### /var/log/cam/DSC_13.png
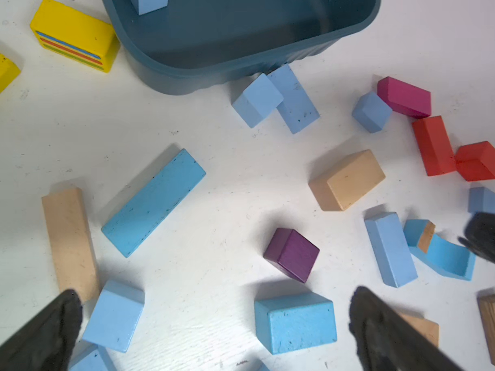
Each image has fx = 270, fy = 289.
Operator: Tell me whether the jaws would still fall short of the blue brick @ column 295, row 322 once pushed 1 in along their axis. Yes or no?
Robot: Yes
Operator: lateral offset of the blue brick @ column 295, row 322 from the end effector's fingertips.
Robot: Right: 2.4 in
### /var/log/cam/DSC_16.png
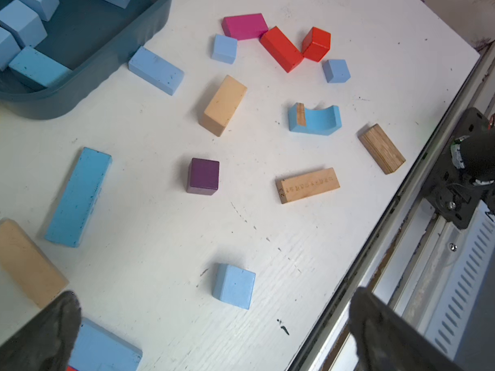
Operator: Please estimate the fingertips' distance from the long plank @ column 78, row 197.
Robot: 8.3 in
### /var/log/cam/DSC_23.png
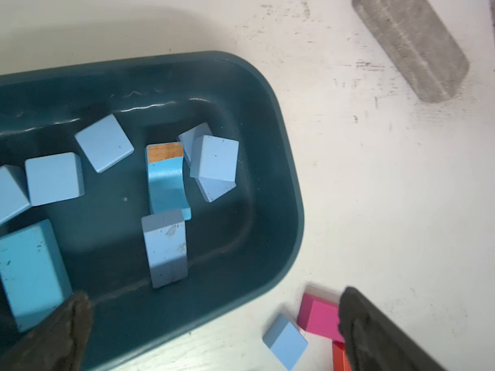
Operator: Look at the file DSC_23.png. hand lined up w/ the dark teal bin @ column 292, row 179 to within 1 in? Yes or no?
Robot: No
